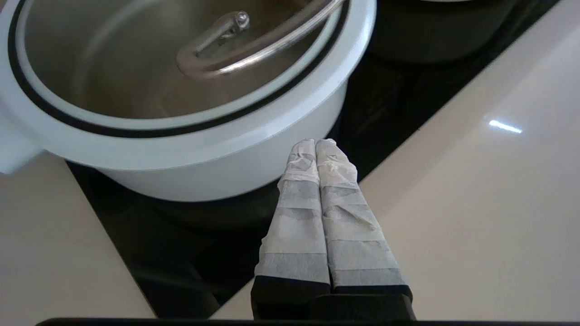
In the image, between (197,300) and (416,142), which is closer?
(197,300)

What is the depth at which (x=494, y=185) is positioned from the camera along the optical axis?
0.312 meters

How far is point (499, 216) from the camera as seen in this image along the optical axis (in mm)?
297

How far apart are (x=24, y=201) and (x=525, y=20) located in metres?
0.666

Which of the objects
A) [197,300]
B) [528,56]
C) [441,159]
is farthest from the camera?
[528,56]

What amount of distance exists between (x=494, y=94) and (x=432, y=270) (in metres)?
0.239

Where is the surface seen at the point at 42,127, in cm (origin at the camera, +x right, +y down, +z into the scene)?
(-17.6, -2.8, 20.6)

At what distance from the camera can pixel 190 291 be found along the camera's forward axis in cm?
27.0

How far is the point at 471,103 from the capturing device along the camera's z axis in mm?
357

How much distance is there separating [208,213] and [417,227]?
21.1 cm

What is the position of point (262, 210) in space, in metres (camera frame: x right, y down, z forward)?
(-0.029, 0.044, 0.301)

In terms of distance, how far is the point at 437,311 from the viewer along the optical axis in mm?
261

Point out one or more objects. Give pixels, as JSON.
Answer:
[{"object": "loop handle", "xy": [260, 55]}]

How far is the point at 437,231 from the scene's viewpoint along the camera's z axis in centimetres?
29.1

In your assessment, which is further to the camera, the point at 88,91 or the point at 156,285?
the point at 88,91

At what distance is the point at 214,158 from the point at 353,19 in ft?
0.517

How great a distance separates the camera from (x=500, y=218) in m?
0.296

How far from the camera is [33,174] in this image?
12.71 inches
